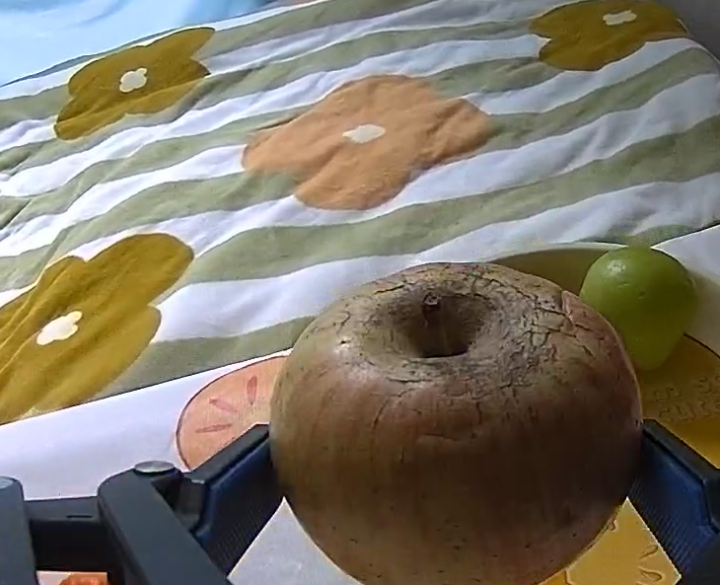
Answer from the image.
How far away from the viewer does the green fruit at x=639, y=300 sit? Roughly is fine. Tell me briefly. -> Close to 29 centimeters.
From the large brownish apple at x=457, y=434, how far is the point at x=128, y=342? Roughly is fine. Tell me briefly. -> About 59 centimeters, straight-line.
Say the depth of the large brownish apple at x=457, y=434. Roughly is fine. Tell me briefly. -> Looks like 11 centimeters.
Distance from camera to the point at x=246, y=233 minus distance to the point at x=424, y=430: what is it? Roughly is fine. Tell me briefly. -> About 64 centimeters.
